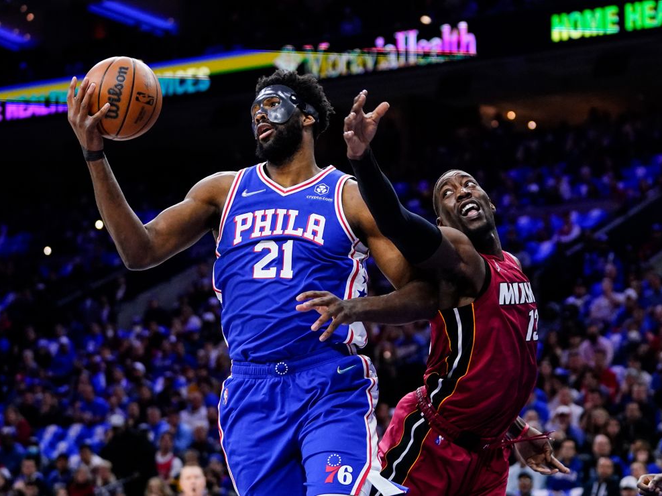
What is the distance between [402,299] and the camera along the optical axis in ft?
12.8

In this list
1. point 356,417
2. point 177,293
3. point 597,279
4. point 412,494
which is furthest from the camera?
point 177,293

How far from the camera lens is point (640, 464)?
8.61 meters

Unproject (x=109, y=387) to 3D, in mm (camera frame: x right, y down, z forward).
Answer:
(-3254, 2056, 14899)

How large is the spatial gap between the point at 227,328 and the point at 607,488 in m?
5.71

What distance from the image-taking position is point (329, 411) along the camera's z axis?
374cm

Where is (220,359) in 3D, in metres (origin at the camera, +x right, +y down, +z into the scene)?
(-1.53, 1.54, 14.03)

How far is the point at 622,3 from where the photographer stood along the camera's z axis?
635 inches

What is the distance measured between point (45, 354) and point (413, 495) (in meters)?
13.4

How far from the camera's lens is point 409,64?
1801 cm

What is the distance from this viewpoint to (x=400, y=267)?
4003 millimetres

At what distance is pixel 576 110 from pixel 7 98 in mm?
12465

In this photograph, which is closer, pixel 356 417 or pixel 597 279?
pixel 356 417

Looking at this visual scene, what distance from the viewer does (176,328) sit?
16.2m

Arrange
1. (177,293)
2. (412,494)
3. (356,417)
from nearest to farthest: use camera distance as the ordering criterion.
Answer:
(356,417) → (412,494) → (177,293)

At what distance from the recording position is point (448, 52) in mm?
17767

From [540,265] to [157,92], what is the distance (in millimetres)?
10703

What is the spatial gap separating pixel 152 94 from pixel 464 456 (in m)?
2.05

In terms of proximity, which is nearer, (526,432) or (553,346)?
(526,432)

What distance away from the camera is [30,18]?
2659 centimetres

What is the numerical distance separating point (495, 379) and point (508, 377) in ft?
0.20

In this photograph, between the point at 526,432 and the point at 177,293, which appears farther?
the point at 177,293

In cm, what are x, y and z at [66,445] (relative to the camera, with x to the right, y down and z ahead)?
(-343, 256, 1315)
